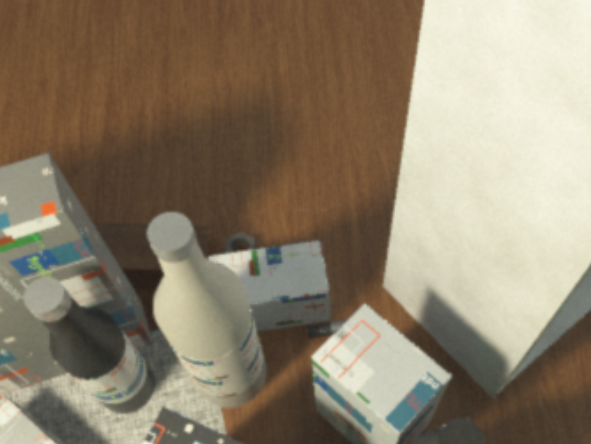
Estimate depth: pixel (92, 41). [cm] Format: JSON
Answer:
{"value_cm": 98.3}
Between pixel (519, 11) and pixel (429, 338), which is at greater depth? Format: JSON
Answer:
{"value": "pixel (429, 338)"}
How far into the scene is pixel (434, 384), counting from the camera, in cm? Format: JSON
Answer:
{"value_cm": 54.6}
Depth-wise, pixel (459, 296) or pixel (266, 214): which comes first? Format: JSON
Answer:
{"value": "pixel (459, 296)"}
